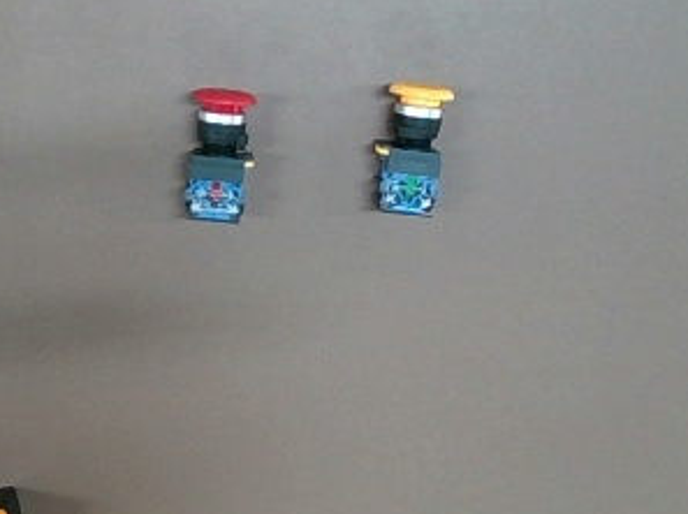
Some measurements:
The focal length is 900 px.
Prompt: i need the depth for pixel (487, 63)
[1] 56.2 cm [2] 35.7 cm [3] 88.4 cm
Response: 1

Prompt: For this image, determine the depth of pixel (211, 443).
[1] 129.7 cm [2] 59.7 cm
Response: 2

Prompt: Estimate depth: pixel (633, 459).
[1] 63.8 cm [2] 123.5 cm
Response: 1

Prompt: Distance between pixel (211, 443) and pixel (31, 56) please
[1] 27.6 cm [2] 19.1 cm
Response: 1

Prompt: distance from camera to pixel (603, 103)?
[1] 57.7 cm [2] 117.0 cm
Response: 1

Prompt: Now find how far pixel (487, 63) is from pixel (290, 232).
[1] 8.1 cm [2] 2.0 cm [3] 4.1 cm [4] 16.0 cm
Response: 4

Prompt: Tell me how far into the scene pixel (31, 56) sits, measured from the camera.
[1] 52.5 cm [2] 14.4 cm [3] 27.5 cm
Response: 1

Prompt: Can you tell how far pixel (594, 123) is from the camera?
[1] 57.9 cm [2] 97.5 cm
Response: 1

